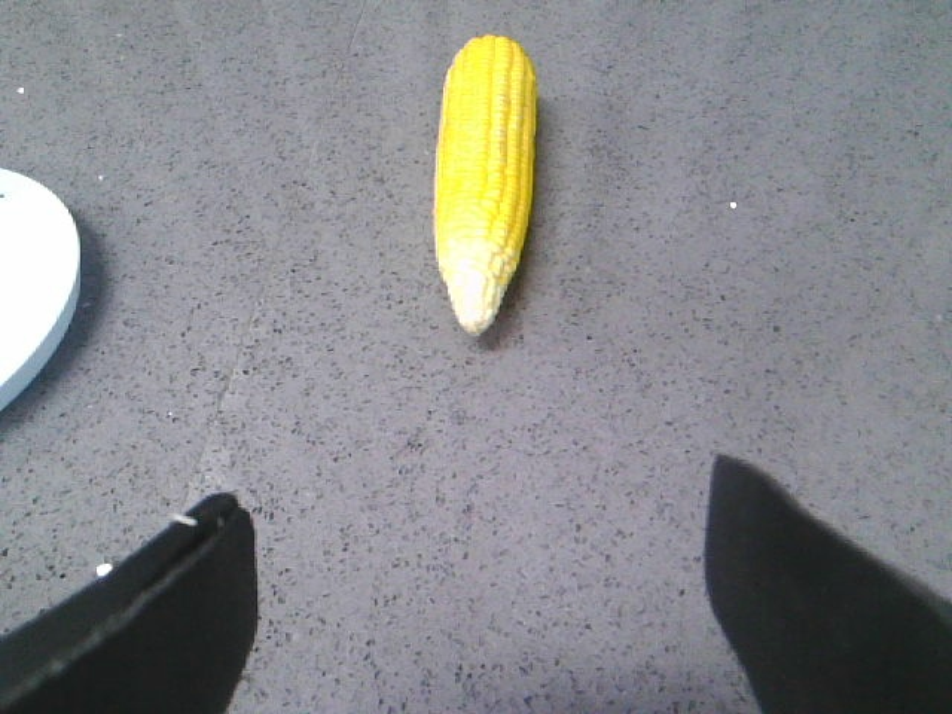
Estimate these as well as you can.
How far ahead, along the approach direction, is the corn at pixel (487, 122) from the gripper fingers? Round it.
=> 27 cm
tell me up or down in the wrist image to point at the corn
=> up
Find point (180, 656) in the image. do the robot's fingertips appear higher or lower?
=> higher
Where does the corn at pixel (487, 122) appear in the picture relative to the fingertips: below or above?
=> above
